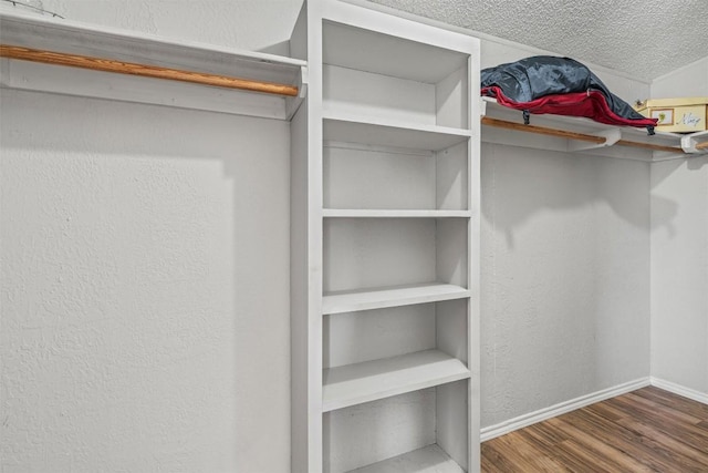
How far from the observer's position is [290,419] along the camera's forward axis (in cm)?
140

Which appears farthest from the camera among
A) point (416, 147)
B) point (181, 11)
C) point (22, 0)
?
point (416, 147)

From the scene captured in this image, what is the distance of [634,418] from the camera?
2002mm

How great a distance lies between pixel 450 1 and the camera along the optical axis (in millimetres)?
1580

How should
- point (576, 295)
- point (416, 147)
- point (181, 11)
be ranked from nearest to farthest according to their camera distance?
point (181, 11), point (416, 147), point (576, 295)

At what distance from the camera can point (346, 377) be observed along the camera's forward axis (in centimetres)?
139

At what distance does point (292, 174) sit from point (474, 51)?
87 centimetres

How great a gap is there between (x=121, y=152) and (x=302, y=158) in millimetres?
625

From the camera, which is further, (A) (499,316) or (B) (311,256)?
(A) (499,316)

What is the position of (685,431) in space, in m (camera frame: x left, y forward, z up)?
(-1.79, 1.86, -1.05)

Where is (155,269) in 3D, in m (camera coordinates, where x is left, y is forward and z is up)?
(0.71, 1.23, -0.12)

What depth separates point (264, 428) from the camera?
1.37 m

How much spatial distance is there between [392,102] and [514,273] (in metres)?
1.15

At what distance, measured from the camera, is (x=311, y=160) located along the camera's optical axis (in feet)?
3.73

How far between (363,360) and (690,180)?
2.46m

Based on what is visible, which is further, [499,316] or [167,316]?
[499,316]

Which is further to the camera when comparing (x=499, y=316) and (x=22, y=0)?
(x=499, y=316)

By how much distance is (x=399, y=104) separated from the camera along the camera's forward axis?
62.9 inches

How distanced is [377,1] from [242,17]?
0.62 m

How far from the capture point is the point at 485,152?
182 centimetres

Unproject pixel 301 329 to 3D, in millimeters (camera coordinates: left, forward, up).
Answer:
(187, 1222, -330)

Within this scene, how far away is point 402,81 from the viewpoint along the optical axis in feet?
5.25

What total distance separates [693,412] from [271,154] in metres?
2.80
